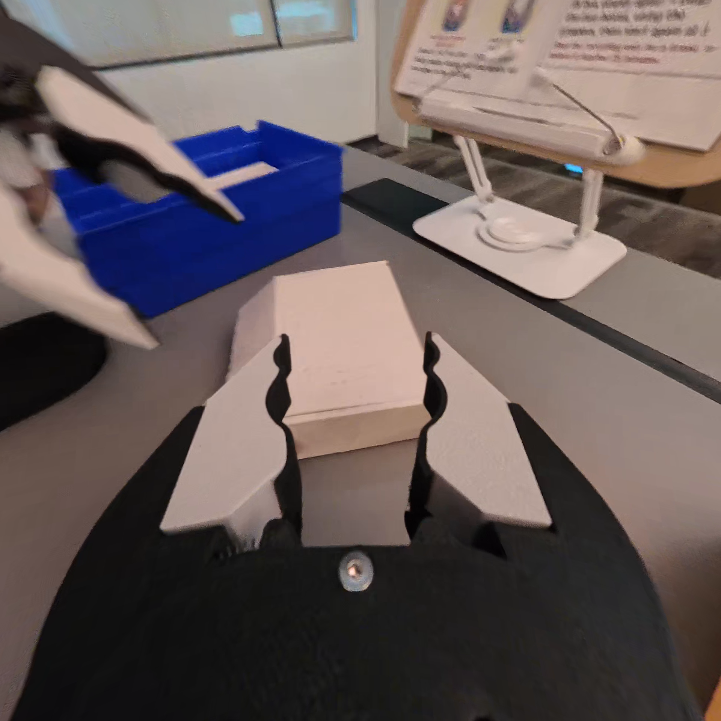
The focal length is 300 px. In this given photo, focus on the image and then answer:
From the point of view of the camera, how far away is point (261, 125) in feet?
1.469

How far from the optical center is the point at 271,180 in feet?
1.039

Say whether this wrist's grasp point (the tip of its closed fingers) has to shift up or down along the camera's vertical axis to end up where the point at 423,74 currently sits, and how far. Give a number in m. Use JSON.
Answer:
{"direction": "up", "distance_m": 0.277}

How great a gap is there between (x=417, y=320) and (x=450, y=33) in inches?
10.51

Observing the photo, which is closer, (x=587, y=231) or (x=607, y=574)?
(x=607, y=574)

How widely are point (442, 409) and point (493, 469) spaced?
0.075ft

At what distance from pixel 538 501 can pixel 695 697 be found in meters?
0.185

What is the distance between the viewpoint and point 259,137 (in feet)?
1.522

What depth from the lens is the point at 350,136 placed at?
3.014 m

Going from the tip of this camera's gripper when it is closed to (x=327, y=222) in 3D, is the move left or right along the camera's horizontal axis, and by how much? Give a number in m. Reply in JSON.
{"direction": "left", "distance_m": 0.043}

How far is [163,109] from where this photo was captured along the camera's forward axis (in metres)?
2.105

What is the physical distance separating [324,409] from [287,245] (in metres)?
0.275

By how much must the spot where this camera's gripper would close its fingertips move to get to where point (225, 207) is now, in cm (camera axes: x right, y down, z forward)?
(-8.7, -8.7, 4.5)

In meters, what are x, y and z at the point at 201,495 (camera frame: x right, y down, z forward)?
(-0.035, 0.029, 0.066)

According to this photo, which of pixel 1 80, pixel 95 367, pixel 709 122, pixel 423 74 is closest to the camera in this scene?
pixel 1 80

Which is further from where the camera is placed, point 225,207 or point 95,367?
point 95,367

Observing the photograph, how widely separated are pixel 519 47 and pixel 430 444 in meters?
0.339

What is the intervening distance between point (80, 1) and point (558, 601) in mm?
3081

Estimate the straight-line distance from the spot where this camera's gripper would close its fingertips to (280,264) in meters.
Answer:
0.277

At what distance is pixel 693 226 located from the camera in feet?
5.687

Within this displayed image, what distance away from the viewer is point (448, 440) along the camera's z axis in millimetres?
79

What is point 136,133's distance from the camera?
0.542 ft

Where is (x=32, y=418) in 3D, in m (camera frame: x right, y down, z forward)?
(-0.276, 0.049, 0.255)

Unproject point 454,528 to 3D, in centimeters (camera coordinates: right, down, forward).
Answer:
(2.1, 3.8, 6.9)

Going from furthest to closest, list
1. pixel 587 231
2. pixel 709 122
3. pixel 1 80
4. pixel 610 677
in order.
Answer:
pixel 587 231 > pixel 709 122 > pixel 1 80 > pixel 610 677

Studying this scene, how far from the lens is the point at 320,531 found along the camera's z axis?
190 mm

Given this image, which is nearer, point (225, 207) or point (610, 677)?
point (610, 677)
